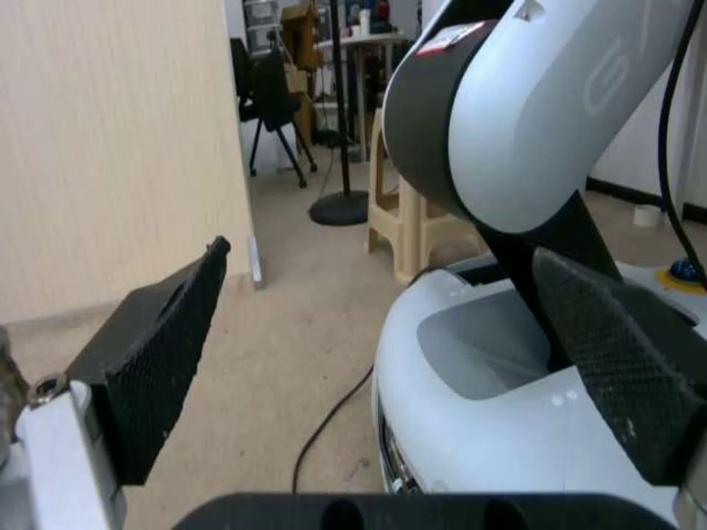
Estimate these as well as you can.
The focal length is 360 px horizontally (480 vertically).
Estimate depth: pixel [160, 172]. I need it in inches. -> 46.6 in
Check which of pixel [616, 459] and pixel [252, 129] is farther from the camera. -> pixel [252, 129]
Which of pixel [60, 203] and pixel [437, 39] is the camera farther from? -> pixel [60, 203]
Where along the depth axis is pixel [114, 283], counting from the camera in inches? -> 47.7 in
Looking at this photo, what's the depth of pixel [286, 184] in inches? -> 96.3 in
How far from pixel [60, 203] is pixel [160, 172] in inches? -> 12.1 in
